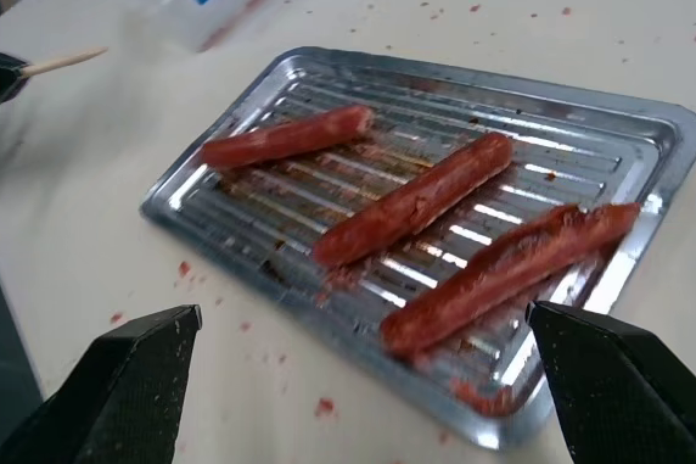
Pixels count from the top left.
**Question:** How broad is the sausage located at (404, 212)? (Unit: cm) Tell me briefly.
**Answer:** The sausage located at (404, 212) has a width of 2.0 cm.

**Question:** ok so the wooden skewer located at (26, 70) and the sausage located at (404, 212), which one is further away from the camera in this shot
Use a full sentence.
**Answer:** Of the wooden skewer located at (26, 70) and the sausage located at (404, 212), the one sitting further away is the wooden skewer.

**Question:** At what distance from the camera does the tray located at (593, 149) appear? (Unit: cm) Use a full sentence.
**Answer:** The tray located at (593, 149) has a depth from the camera of 20.3 cm.

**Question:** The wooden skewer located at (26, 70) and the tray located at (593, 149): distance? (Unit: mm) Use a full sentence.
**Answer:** Taking depth into account, the wooden skewer located at (26, 70) and the tray located at (593, 149) are 309 mm apart.

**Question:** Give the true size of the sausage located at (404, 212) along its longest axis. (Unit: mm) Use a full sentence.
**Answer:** Measured along its longest side, the sausage located at (404, 212) is about 94 mm.

